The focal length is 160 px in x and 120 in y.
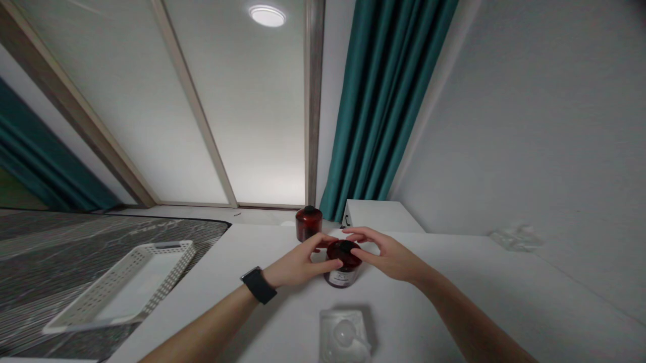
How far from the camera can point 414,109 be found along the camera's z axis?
836 mm

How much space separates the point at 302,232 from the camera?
43.8cm

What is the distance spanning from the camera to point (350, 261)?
29.8 centimetres

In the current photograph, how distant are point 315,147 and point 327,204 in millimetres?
636

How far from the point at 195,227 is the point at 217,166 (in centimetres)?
90.7

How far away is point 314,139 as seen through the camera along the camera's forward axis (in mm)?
1105

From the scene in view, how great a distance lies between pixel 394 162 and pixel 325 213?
0.817 m

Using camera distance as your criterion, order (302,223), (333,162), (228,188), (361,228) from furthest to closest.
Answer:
1. (228,188)
2. (333,162)
3. (302,223)
4. (361,228)

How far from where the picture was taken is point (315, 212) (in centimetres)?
42.0

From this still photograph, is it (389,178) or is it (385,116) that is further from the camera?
(389,178)

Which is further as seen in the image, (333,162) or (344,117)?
(333,162)

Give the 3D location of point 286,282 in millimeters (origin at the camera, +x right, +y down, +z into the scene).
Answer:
(-55, 200, 242)

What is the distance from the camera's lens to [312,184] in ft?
4.527

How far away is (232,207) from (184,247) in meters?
1.370

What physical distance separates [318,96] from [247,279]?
111.3 centimetres

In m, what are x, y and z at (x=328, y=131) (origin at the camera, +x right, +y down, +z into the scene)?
(0.036, -0.468, 1.054)

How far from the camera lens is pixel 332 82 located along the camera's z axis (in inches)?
35.17

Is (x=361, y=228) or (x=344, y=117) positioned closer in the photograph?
(x=361, y=228)

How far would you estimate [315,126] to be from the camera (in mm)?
1035

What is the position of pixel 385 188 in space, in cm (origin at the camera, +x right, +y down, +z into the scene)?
(47.4, 4.6, 119.8)

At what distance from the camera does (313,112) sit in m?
0.986

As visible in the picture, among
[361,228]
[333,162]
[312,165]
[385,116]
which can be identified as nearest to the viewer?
[361,228]

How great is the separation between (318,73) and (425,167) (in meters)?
1.000
